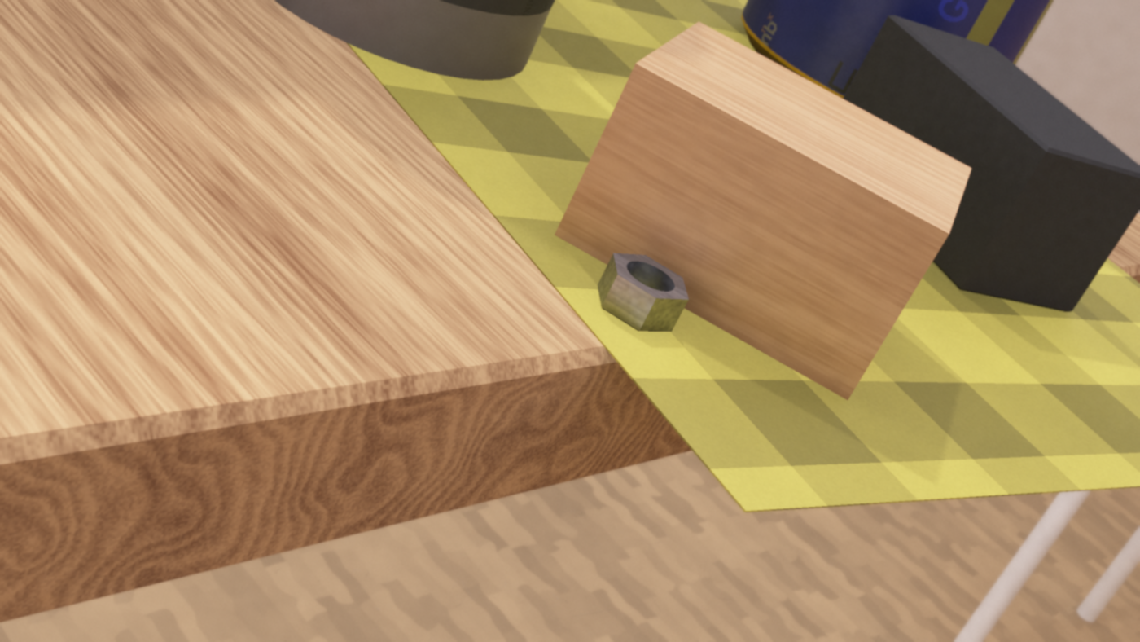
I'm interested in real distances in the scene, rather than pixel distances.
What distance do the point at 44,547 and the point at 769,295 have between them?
128mm

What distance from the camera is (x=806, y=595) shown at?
6.461 ft

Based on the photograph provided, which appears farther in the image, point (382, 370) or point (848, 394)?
point (848, 394)

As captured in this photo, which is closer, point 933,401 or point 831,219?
point 831,219

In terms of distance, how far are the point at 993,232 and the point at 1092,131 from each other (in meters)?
0.042

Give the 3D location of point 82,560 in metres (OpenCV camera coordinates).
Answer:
(-0.058, 0.029, 0.185)

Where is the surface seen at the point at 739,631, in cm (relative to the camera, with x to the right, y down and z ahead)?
(20.2, 37.0, 184.3)

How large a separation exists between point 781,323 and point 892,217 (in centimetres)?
2.6

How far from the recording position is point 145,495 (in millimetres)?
186

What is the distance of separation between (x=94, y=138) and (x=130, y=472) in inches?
2.73

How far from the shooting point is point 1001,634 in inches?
82.29

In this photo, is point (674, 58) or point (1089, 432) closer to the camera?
point (674, 58)

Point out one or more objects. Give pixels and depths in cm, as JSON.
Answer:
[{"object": "block", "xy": [767, 203], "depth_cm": 25.5}]

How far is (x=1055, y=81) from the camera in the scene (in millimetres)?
4064

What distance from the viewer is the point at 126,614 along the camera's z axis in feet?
4.771

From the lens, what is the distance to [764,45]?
0.418 meters

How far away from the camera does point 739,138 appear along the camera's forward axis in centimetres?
25.3

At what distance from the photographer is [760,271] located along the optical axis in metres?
0.259
